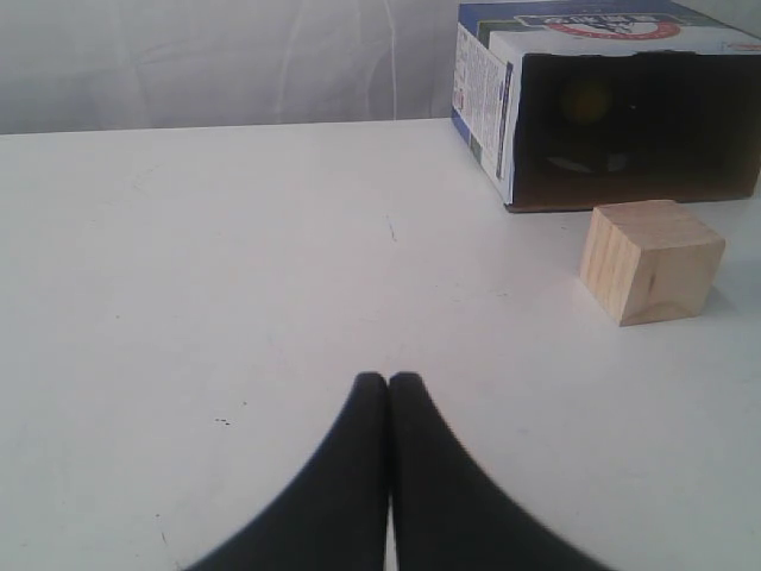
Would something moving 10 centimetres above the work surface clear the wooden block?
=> yep
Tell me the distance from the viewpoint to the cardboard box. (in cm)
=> 45.2 centimetres
